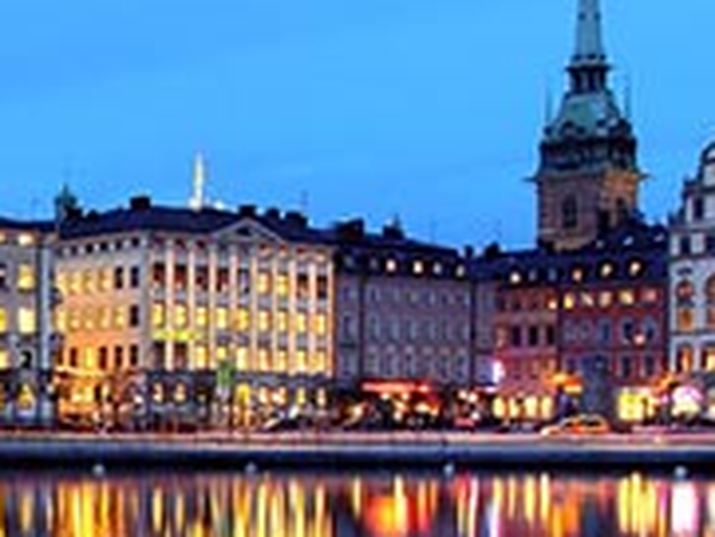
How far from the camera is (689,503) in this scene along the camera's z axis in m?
68.1

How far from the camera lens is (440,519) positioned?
2338 inches

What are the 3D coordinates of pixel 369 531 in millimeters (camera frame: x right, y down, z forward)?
(211, 5370, 54568)

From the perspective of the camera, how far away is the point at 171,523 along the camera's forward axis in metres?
57.0

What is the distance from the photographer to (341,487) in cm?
7763

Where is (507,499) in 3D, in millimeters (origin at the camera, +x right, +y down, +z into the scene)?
(3826, 6024, 70168)

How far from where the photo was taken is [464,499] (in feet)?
228

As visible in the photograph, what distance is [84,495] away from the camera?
71.0 metres

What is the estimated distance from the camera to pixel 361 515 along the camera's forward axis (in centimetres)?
6103

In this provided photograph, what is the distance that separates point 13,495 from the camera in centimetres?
7026

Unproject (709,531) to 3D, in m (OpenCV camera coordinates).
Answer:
(7.00, 5.32, 55.17)

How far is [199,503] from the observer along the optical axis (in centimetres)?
6643
